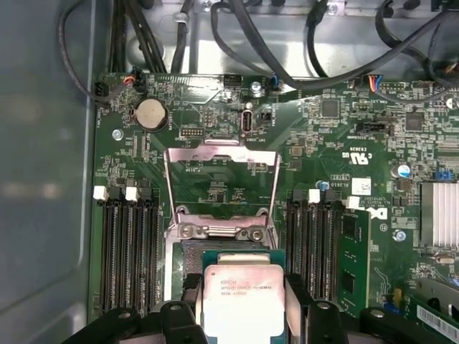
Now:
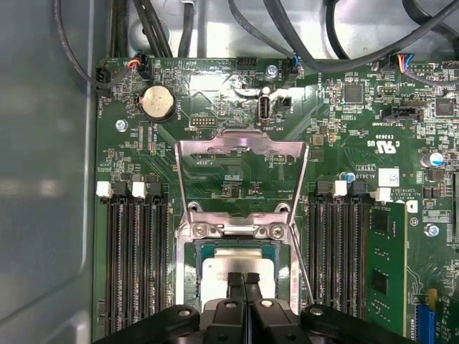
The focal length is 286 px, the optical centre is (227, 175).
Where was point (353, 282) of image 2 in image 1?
[326, 281]
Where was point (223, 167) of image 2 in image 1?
[209, 174]
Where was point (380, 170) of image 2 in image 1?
[353, 179]
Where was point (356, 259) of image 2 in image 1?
[329, 260]
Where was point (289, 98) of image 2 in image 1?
[270, 113]
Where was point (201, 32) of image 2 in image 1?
[193, 49]
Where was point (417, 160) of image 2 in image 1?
[388, 171]
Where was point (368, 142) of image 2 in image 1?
[343, 153]
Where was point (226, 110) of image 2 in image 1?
[213, 122]
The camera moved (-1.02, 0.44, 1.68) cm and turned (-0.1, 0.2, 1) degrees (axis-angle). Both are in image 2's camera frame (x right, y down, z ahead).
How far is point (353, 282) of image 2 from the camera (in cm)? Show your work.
In image 1: (326, 281)
Lens distortion: small
With the camera's turn undone = (326, 281) rotated by (0.1, -0.2, -1) degrees = (327, 279)
Parallax in x = 327 - 353 = -26 px
Pixels from centre = 327 - 227 = 100 px
Depth = (focal length * move right - pixels from centre * move ahead) / parallax = (286 * (-1.02) - 100 * 1.68) / (-26) = (-291.72 - 168) / (-26) = -459.72 / (-26) = 17.7 cm
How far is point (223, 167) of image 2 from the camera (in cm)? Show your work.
In image 1: (209, 174)
Lens distortion: small
With the camera's turn undone = (209, 174) rotated by (0.1, -0.2, -1) degrees = (208, 174)
Parallax in x = 208 - 223 = -15 px
Pixels from centre = 208 - 227 = -19 px
Depth = (focal length * move right - pixels from centre * move ahead) / parallax = (286 * (-1.02) - (-19) * 1.68) / (-15) = (-291.72 - (-31.92)) / (-15) = -259.8 / (-15) = 17.3 cm
